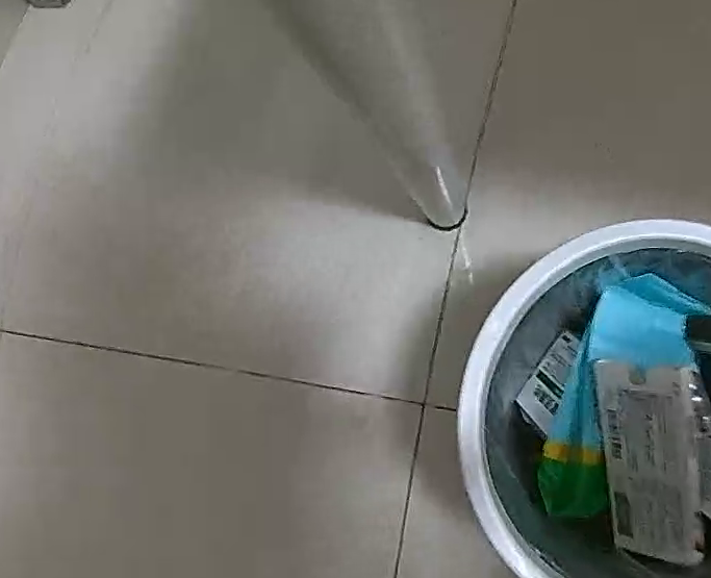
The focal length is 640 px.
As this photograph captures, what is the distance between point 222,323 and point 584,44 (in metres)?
0.495

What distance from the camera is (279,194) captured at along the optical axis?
695 millimetres

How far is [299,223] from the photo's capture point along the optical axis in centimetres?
68.1

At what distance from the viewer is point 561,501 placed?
41.6 cm

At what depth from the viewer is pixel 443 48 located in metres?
0.692

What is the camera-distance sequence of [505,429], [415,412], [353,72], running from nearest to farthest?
[353,72]
[505,429]
[415,412]

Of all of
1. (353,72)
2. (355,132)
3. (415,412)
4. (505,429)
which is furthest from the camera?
(355,132)

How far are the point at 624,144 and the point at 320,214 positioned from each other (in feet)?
1.061

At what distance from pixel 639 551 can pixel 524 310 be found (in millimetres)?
197

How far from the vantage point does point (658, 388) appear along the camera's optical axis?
0.357 metres

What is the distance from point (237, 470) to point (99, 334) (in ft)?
0.789

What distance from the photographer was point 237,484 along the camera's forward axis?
0.642m

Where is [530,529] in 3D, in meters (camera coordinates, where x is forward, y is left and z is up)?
(0.358, -0.104, -0.146)

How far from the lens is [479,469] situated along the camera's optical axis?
346mm

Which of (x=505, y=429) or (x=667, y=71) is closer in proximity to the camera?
(x=505, y=429)

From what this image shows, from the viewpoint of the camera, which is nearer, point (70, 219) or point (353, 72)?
point (353, 72)

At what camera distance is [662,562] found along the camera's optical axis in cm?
37.1

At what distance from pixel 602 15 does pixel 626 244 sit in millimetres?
437

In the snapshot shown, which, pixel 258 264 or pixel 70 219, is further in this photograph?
pixel 70 219

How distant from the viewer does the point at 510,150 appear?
64.7cm

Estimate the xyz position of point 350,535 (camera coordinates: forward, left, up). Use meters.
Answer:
(0.603, 0.011, -0.241)

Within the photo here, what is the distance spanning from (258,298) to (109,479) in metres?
0.270

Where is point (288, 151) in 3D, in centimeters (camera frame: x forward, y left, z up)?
(70.3, 7.8, 15.3)
